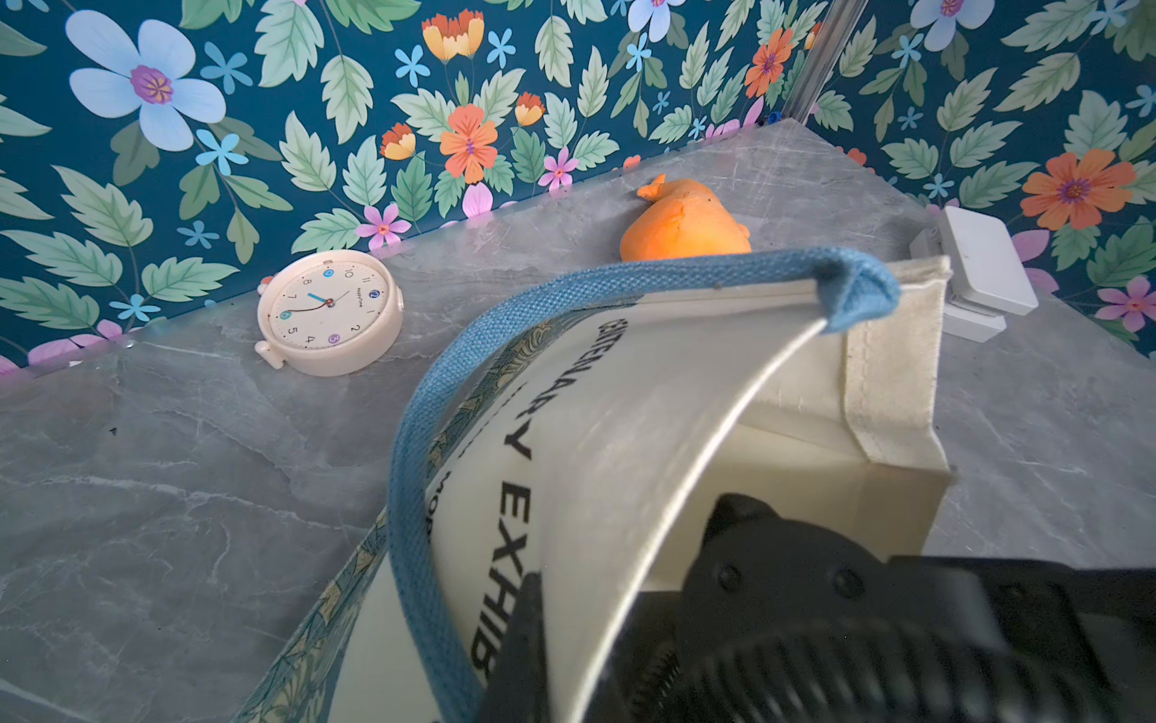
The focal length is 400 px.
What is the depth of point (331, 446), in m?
0.353
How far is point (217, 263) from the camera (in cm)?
41.9
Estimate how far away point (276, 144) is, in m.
0.378
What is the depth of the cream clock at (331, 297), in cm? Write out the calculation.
Real size ~ 12.7 cm
Edges: (324, 376), (336, 251)
Size in pixels = sqrt((336 - 324)**2 + (376 - 251)**2) = 126 px
Depth = focal length * real size / size in pixels = 400 * 12.7 / 126 = 40.3 cm
